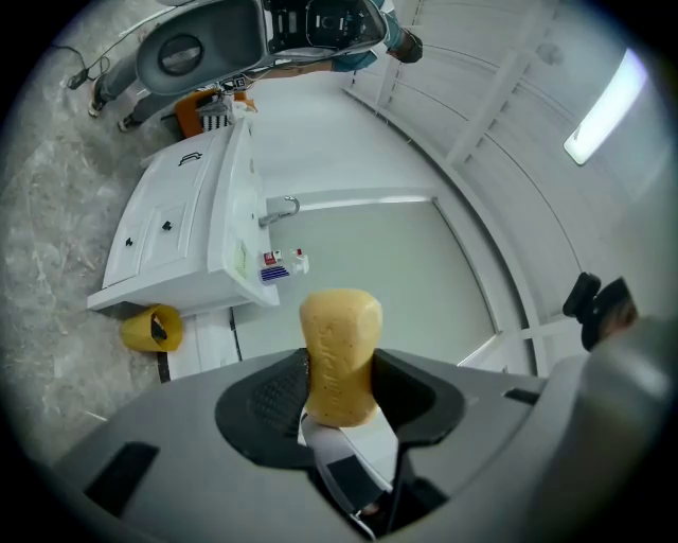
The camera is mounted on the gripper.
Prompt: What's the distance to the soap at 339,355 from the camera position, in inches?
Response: 3.2 inches

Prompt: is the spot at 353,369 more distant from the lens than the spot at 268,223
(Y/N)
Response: N

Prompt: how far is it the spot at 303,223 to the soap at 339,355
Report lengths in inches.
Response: 48.8 inches

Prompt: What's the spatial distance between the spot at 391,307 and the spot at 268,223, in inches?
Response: 38.3 inches

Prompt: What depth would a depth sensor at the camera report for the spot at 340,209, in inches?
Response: 51.9 inches

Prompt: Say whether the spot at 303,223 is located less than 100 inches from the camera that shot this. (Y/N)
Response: Y

